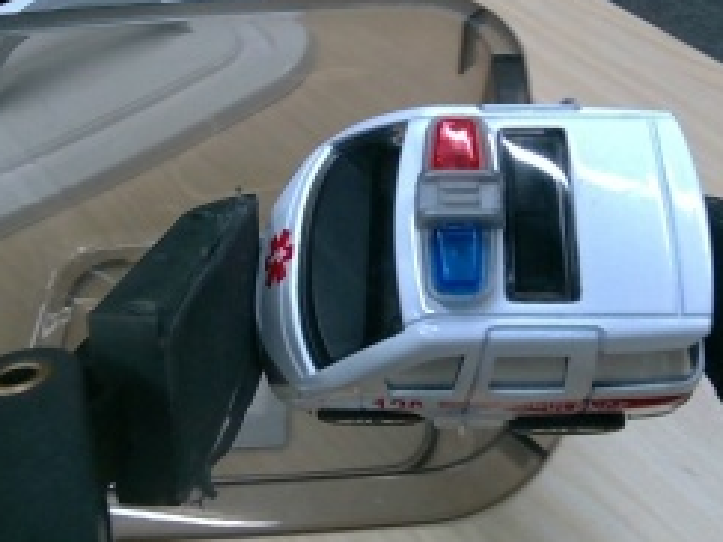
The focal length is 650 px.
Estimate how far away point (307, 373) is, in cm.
8.0
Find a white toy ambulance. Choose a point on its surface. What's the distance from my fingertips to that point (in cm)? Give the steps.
Where the fingertips would meet: pixel (463, 231), depth ≈ 11.2 cm
White toy ambulance: pixel (495, 251), depth ≈ 7.6 cm
Ahead = object depth − fingertip depth = 7.6 − 11.2 = -3.6 cm
Right of the fingertips ≈ 0.1 cm
Down from the fingertips ≈ 0.0 cm
Total distance = √(ahead² + right² + down²) = √((-3.6)² + 0.1² + 0.0²) = 3.6 cm
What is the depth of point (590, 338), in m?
0.074
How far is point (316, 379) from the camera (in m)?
0.080
